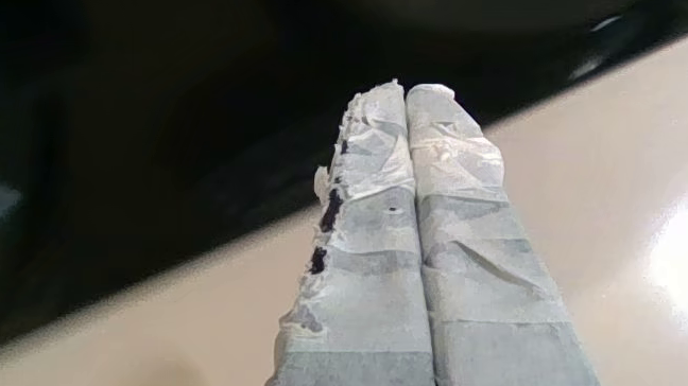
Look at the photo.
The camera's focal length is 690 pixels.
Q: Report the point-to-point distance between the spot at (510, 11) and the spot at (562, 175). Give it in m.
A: 0.07 m
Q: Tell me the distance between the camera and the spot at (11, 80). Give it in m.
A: 0.28 m
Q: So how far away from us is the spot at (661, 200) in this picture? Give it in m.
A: 0.25 m
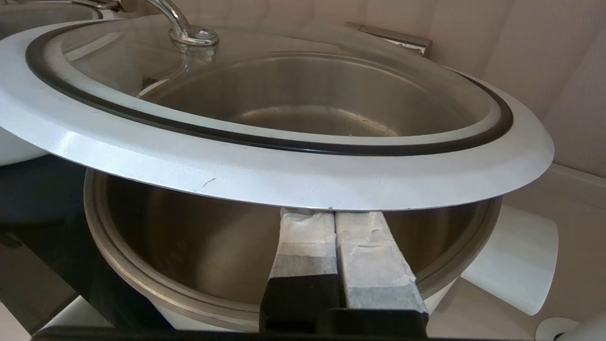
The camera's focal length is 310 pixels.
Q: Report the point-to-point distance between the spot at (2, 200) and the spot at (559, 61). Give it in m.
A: 0.63 m
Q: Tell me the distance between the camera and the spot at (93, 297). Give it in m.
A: 0.27 m
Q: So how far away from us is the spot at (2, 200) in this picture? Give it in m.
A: 0.36 m
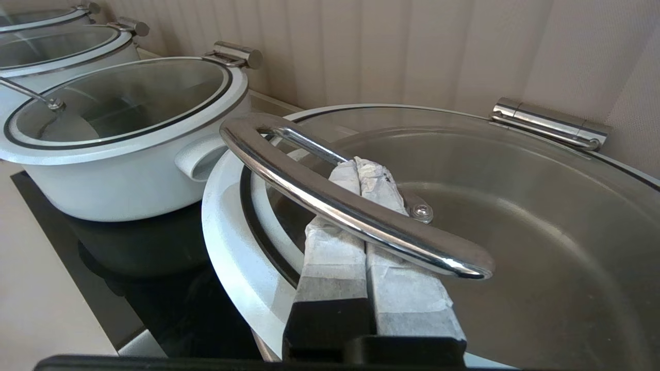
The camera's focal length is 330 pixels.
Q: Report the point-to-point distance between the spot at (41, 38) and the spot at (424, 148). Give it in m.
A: 1.14 m
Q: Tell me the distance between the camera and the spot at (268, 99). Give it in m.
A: 0.68 m
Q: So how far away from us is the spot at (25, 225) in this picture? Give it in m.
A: 0.45 m
